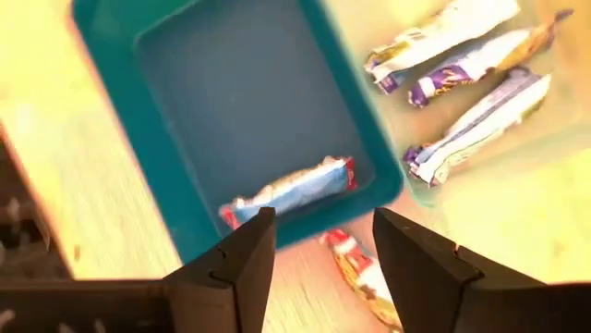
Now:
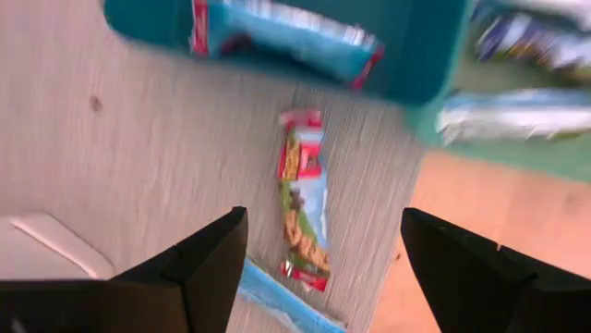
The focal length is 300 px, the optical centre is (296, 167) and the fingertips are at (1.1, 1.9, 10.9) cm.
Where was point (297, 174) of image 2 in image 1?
[357, 273]
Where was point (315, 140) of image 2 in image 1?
[351, 246]
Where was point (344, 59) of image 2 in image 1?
[330, 183]
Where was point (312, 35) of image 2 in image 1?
[300, 188]
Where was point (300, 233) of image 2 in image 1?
[387, 312]
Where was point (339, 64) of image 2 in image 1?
[329, 189]
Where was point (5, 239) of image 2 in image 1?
out of view
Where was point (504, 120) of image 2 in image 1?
[474, 137]
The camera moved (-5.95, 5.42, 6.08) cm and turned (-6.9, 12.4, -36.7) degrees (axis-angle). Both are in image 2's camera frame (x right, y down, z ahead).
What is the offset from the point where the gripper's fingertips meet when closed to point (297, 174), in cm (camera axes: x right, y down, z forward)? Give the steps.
Same point in image 1: (357, 273)
Lens distortion: small
Corrected for the turn = (357, 273) rotated by (6.9, -12.4, 36.7) degrees = (233, 231)
Disparity in x = 233 - 297 = -64 px
Pixels from centre = 233 - 296 = -63 px
Depth = (focal length * move right - pixels from centre * move ahead) / disparity = (300 * (-5.95) - (-63) * 6.08) / (-64) = (-1785 - (-383.04)) / (-64) = -1401.96 / (-64) = 21.9 cm
Right of the camera = (x - centre x) * depth / focal length = (297 - 296) * 21.9 / 300 = 0.1 cm
Down from the camera = (y - centre y) * depth / focal length = (174 - 167) * 21.9 / 300 = 0.5 cm
From the fingertips = (right, down, depth) - fingertips = (0.1, 0.5, 21.9) - (1.1, 1.9, 10.9) = (-1.0, -1.4, 11.0) cm
Would the fingertips close on that exact spot? no
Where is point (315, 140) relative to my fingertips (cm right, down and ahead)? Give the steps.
Same point in image 1: (351, 246)
Lens distortion: small
Corrected for the turn = (351, 246) rotated by (6.9, -12.4, 36.7) degrees = (244, 207)
Disparity in x = 244 - 315 = -71 px
Pixels from centre = 244 - 296 = -52 px
Depth = (focal length * move right - pixels from centre * move ahead) / disparity = (300 * (-5.95) - (-52) * 6.08) / (-71) = (-1785 - (-316.16)) / (-71) = -1468.84 / (-71) = 20.7 cm
Right of the camera = (x - centre x) * depth / focal length = (315 - 296) * 20.7 / 300 = 1.3 cm
Down from the camera = (y - centre y) * depth / focal length = (140 - 167) * 20.7 / 300 = -1.9 cm
From the fingertips = (right, down, depth) - fingertips = (1.3, -1.9, 20.7) - (1.1, 1.9, 10.9) = (0.2, -3.8, 9.8) cm
Would the fingertips close on that exact spot? no
